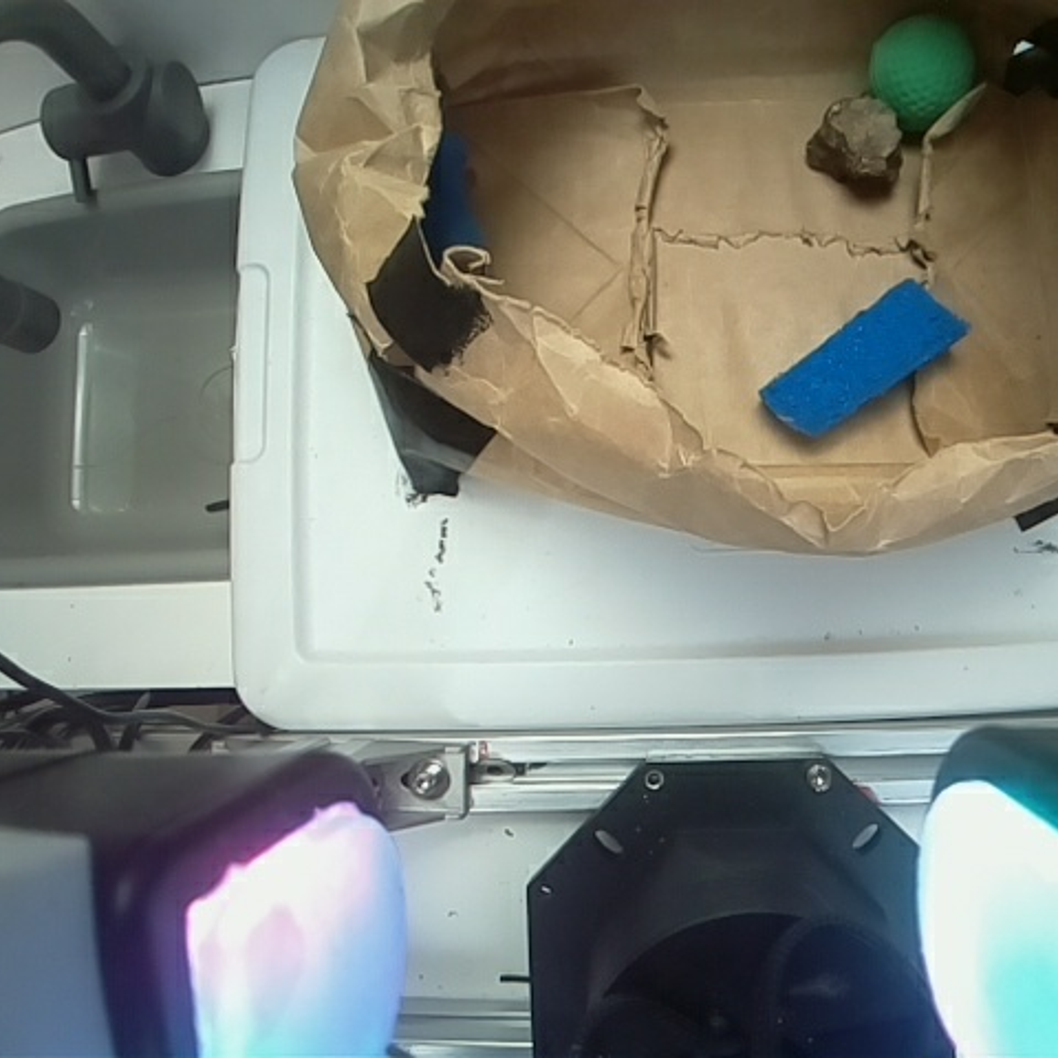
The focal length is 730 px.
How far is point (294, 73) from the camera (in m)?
0.307
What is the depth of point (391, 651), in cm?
28.5
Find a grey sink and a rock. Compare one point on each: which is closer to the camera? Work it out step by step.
Grey sink: at (98, 419), depth: about 35.9 cm
Rock: at (858, 139), depth: about 26.7 cm
Comparison: 26.7 < 35.9
Answer: rock
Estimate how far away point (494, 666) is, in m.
0.282
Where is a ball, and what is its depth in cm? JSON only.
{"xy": [922, 69], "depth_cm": 26.3}
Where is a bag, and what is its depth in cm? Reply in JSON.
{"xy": [693, 474], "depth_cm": 16.4}
